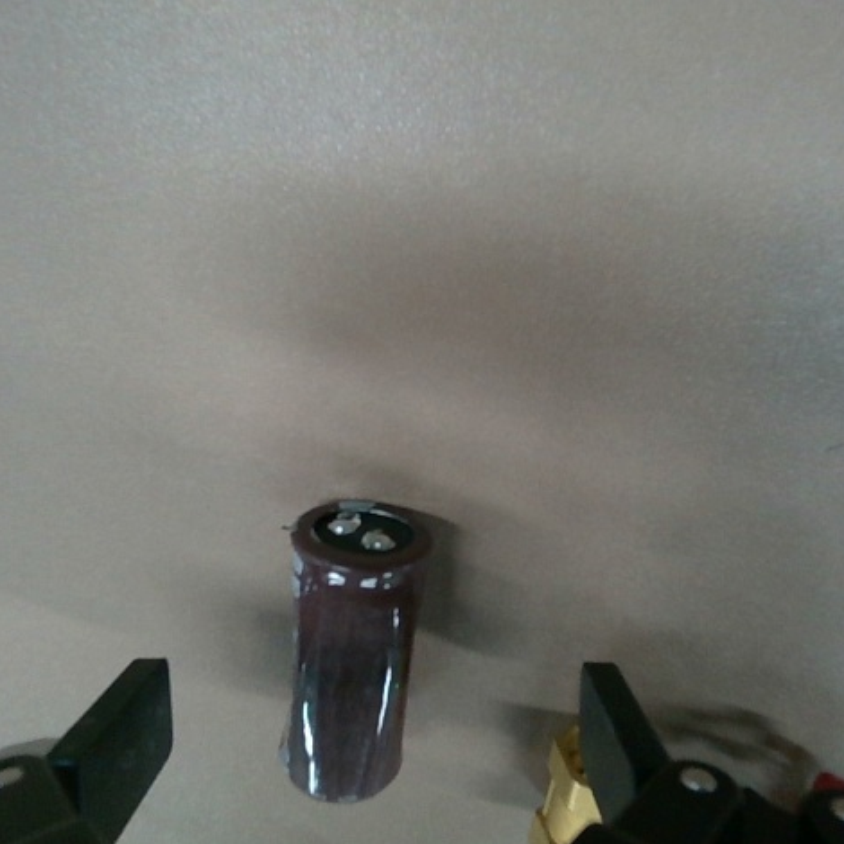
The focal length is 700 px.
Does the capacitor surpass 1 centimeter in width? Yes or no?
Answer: Yes.
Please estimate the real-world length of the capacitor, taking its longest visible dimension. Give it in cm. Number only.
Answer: 6.8
